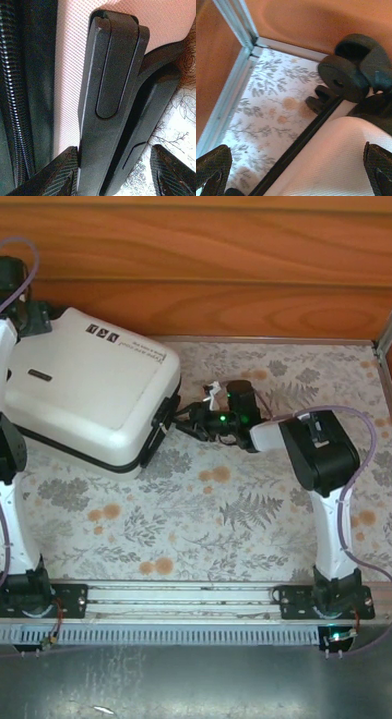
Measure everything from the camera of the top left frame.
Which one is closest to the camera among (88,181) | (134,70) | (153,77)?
(134,70)

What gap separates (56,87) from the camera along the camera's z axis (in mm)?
88

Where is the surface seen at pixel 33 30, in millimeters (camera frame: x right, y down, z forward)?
(-28, -29, 71)

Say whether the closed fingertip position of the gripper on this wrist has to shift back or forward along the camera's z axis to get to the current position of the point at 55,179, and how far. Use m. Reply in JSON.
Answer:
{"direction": "back", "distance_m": 0.033}

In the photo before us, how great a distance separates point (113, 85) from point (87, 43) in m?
0.021

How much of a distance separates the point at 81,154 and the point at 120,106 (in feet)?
0.128

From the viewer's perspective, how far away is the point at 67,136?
11.0cm

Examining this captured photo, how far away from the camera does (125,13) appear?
6.7 centimetres

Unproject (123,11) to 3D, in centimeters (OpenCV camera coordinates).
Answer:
(1.1, -3.7, 6.7)

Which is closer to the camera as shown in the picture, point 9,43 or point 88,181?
point 9,43

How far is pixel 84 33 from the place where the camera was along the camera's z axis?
71 millimetres

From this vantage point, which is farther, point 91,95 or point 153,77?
point 153,77

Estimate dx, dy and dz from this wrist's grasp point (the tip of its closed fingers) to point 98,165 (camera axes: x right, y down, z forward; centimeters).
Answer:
(-0.9, 1.2, 1.1)

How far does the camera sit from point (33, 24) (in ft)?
0.227

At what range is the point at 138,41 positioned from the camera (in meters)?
0.061

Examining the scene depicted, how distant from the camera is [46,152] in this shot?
0.396 feet

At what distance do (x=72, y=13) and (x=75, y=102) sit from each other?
0.149ft

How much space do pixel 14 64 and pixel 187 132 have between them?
0.111 meters

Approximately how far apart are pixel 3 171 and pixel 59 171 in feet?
0.297

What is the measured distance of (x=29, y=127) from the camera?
0.104 metres

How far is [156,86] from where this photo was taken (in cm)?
9.2

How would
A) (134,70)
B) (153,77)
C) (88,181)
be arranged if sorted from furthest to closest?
(88,181)
(153,77)
(134,70)

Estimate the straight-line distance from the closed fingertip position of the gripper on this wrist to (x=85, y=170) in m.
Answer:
0.025

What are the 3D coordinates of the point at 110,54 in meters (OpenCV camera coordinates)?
(0.005, -0.017, 0.062)

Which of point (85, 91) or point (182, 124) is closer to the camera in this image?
point (85, 91)

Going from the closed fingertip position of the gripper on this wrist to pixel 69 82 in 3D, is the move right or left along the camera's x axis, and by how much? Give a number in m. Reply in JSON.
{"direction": "left", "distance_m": 0.025}
